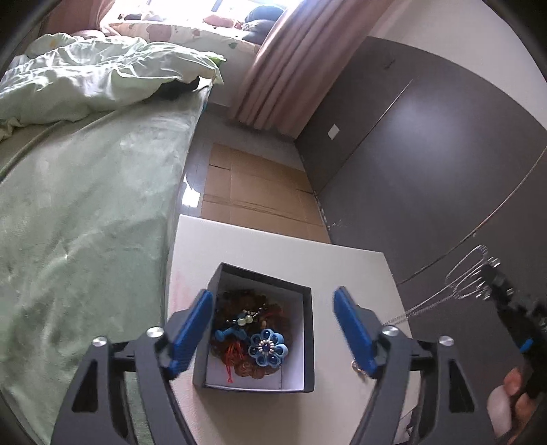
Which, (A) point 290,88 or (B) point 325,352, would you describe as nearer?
(B) point 325,352

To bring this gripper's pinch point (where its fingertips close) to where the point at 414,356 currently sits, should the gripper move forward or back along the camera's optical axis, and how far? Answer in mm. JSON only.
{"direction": "back", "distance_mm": 71}

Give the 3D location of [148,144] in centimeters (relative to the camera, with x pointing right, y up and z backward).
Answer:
(-24.2, 17.2, -32.6)

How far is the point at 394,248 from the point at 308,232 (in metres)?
0.462

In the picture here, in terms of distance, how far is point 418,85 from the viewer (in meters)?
0.652

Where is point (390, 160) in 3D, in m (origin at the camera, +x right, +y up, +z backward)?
(0.554, 0.352, -0.843)

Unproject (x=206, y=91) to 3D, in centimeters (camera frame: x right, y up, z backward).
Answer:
(-26.5, 56.0, -65.2)

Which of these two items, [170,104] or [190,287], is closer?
[190,287]

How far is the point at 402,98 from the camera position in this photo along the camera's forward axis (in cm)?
75.6

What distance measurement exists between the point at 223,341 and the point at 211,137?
1344 mm

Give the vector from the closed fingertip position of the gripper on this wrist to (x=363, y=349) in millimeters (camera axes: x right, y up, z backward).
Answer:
(38, -13, 58)

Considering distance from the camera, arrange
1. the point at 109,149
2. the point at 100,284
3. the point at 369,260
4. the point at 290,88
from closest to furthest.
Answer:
1. the point at 100,284
2. the point at 109,149
3. the point at 369,260
4. the point at 290,88

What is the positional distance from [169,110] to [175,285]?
1.520 feet

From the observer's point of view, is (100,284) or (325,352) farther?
(325,352)

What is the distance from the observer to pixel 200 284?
0.760 ft

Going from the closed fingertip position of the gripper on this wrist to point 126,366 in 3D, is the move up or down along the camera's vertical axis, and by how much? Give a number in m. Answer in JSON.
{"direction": "down", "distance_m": 0.017}

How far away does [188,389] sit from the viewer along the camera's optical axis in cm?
15.4

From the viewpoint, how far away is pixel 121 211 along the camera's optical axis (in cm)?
22.8

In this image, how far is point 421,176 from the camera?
69.2 centimetres

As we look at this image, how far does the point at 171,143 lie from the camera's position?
14.43 inches

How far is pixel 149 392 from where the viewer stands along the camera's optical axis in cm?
4.1

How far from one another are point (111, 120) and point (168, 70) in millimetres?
240

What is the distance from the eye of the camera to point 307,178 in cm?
146.2

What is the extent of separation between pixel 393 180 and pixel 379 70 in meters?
0.775

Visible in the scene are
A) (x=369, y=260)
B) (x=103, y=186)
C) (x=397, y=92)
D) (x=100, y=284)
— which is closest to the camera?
(x=100, y=284)

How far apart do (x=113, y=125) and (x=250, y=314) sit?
453 mm

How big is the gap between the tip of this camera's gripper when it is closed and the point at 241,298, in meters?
0.101
